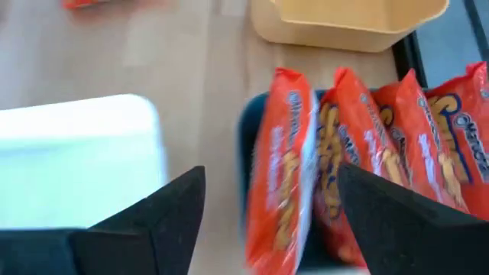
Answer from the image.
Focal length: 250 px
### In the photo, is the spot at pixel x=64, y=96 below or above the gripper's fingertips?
The spot at pixel x=64, y=96 appears above the gripper's fingertips in the photo.

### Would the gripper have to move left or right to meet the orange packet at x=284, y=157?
Right for the orange packet at x=284, y=157.

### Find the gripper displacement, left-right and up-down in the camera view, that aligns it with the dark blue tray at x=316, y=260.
5.0 cm right and 11.4 cm down to line up with the dark blue tray.

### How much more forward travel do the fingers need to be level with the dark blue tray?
That'd be 6.1 cm.

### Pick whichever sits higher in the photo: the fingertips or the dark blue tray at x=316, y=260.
The fingertips are higher in the photo.

